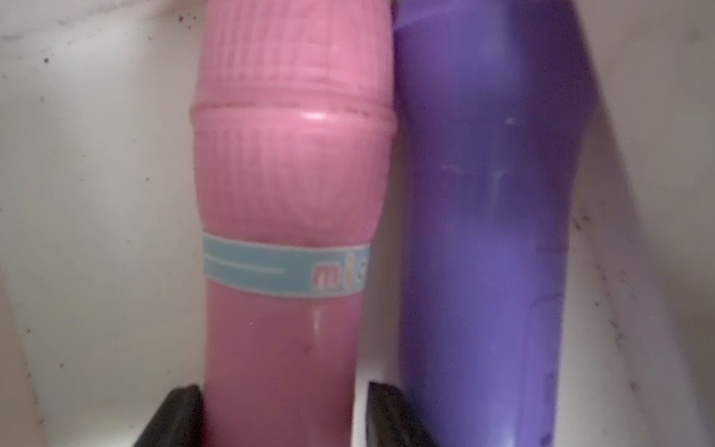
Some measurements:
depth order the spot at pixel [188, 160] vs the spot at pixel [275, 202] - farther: the spot at pixel [188, 160]
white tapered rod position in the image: no white tapered rod in this image
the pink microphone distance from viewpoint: 69 millimeters
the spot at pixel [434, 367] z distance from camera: 90 millimeters
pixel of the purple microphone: [490, 188]
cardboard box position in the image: cardboard box not found
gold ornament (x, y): gold ornament not found
